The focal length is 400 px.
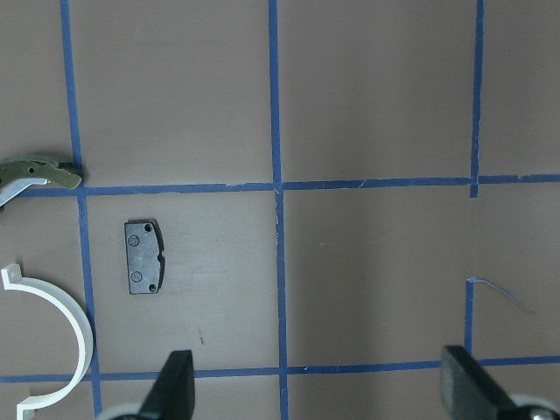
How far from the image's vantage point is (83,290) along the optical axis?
0.51 m

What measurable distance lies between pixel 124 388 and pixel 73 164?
0.29 metres

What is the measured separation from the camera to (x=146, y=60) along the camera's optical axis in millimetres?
474

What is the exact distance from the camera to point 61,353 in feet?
1.69

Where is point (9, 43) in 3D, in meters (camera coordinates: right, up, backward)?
(-0.319, 0.193, -0.467)

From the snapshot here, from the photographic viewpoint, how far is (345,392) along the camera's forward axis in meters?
0.53

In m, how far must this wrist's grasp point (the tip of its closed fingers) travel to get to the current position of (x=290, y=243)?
0.34

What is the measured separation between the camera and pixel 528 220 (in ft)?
1.67

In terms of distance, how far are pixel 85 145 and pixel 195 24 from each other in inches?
7.66

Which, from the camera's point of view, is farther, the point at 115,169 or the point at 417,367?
the point at 417,367

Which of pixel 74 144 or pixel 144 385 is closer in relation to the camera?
pixel 74 144

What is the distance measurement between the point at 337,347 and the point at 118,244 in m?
0.31

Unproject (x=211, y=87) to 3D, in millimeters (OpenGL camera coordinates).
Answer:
(-86, 145, -479)

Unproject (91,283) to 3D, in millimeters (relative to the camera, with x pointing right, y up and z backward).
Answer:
(-240, -93, -505)

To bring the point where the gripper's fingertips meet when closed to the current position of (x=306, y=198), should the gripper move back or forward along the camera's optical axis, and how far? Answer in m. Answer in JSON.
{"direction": "forward", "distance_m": 0.338}

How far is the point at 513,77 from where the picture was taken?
486 mm

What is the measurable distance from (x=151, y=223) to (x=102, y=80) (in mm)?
178

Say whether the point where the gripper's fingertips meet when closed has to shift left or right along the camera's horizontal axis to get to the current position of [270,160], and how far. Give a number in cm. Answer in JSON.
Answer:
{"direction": "left", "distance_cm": 2.8}

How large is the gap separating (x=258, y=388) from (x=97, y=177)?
1.104 ft

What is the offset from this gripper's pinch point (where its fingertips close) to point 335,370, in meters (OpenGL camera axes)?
(0.056, -0.152, -0.367)

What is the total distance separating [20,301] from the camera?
1.655 feet

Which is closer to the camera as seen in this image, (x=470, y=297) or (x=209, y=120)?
(x=209, y=120)

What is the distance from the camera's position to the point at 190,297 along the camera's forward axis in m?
0.51

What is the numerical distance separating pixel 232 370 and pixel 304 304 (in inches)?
5.08

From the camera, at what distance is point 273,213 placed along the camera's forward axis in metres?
0.50
